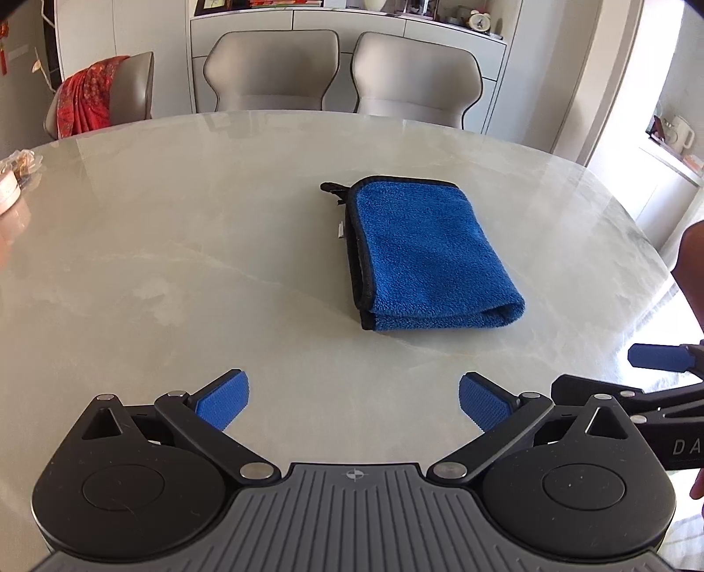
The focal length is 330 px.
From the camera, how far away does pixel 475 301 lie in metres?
0.25

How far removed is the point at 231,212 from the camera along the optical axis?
341mm

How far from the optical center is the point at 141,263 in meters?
0.28

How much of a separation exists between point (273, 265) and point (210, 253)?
0.219 feet

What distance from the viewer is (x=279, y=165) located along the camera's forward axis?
1.357 feet

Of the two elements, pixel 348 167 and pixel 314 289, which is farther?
pixel 348 167

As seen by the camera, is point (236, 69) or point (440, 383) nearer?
point (440, 383)

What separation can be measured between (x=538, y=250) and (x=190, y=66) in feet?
4.64

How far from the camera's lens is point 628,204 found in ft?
4.27

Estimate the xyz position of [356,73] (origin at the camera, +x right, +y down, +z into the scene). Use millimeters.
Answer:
(8, -738, 907)

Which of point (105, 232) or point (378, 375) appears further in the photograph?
point (105, 232)

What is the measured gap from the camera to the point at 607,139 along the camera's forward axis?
37.28 inches

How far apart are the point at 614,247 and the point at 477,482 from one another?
0.53 meters

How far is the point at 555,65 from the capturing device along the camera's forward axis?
945 millimetres

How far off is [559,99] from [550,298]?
53.96 inches

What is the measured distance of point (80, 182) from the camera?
0.37 metres

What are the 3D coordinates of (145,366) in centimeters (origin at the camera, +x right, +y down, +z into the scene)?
(-16.4, 5.5, 21.8)
